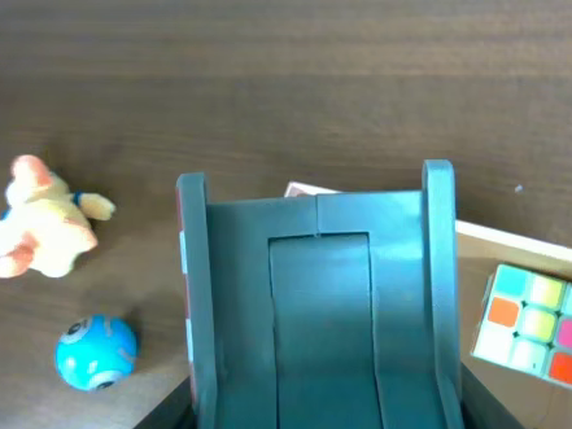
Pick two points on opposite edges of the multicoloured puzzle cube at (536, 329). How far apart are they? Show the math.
Real size ≈ 5.5 cm
Opposite edges: (524, 371), (551, 278)
Apparent size = √((551 − 524)² + (371 − 278)²) = 97 px
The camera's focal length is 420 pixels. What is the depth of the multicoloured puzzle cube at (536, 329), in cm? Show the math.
Depth = focal length × real size / apparent size = 420 × 5.5 / 97 = 23.8 cm
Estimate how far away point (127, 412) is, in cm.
35.7
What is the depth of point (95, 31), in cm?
49.9
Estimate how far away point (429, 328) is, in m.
0.08
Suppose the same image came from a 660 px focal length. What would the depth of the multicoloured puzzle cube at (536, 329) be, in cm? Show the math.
Depth = focal length × real size / apparent size = 660 × 5.5 / 97 = 37.4 cm
